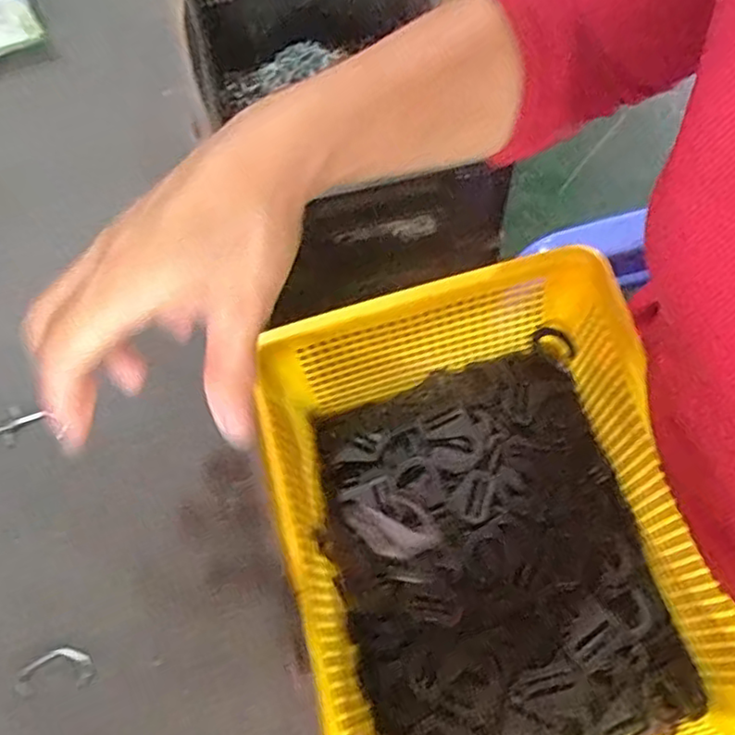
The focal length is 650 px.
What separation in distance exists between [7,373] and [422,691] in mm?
298

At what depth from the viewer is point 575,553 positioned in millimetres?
381

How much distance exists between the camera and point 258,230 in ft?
0.787

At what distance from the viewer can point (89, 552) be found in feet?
1.070

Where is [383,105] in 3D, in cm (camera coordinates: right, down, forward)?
(0.7, -10.6, 26.5)

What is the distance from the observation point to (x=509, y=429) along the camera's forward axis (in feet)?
1.423

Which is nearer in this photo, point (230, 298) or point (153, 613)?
point (230, 298)

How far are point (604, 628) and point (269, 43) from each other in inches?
26.61

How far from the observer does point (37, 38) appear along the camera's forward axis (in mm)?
520

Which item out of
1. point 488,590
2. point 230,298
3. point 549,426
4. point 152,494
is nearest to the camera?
point 230,298

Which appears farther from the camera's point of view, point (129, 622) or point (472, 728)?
point (472, 728)

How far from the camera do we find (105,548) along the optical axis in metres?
0.326

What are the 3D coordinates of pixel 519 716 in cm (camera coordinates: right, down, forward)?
(8.4, 19.2, 34.6)

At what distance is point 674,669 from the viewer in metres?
0.359

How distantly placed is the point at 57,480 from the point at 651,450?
0.322 meters

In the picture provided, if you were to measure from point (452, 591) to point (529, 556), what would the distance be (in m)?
0.052

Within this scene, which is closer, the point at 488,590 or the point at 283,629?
the point at 283,629

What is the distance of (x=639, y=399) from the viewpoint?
361 mm

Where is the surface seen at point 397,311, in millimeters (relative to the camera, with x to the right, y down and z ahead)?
(20, -35, 408)

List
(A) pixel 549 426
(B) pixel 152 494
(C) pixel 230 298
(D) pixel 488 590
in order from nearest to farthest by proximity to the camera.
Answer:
1. (C) pixel 230 298
2. (B) pixel 152 494
3. (D) pixel 488 590
4. (A) pixel 549 426

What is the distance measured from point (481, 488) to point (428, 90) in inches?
9.73

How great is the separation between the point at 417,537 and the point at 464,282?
0.161 meters

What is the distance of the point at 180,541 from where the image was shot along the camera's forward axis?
322 millimetres
